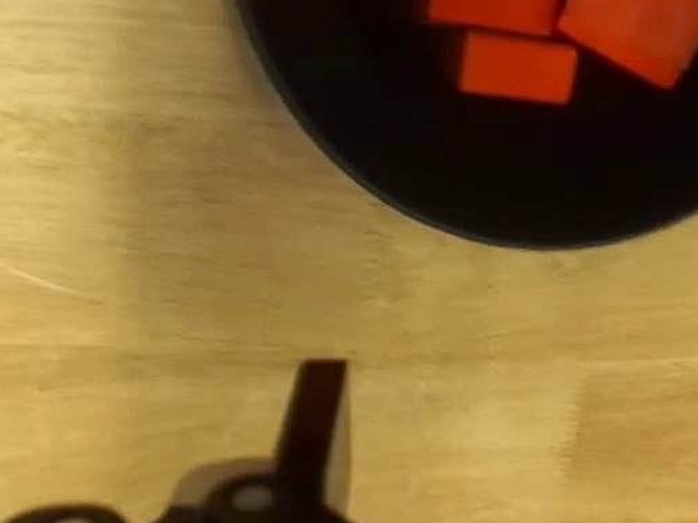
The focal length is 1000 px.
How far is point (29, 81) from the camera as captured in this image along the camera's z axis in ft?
0.988

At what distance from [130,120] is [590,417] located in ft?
0.631

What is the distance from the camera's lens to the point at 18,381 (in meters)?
0.334

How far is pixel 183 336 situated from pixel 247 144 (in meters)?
0.068

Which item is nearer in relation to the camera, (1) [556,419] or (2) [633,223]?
(2) [633,223]

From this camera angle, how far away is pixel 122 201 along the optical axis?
31.6 cm

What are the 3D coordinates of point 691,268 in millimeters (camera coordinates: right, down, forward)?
(123, 2, 348)

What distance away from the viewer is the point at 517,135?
0.303 m

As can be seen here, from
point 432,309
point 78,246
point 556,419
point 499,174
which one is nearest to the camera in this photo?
point 499,174

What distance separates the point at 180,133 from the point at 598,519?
0.710 ft

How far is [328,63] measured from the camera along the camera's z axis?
276mm

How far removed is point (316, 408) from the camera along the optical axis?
13.7cm

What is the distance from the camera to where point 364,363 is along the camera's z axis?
0.346 m

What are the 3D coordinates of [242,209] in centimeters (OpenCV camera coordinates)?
(-3.3, -1.6, 32.2)

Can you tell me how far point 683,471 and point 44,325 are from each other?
24.1 cm

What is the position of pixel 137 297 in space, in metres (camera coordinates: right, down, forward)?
(-0.067, 0.012, 0.328)

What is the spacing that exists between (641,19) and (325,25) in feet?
0.288

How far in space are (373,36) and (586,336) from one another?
0.440ft

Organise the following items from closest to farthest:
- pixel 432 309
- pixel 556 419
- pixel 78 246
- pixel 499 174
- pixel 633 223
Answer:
pixel 633 223, pixel 499 174, pixel 78 246, pixel 432 309, pixel 556 419

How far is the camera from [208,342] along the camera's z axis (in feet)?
1.103

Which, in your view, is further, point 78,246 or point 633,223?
point 78,246

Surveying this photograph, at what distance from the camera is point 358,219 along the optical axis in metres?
0.327
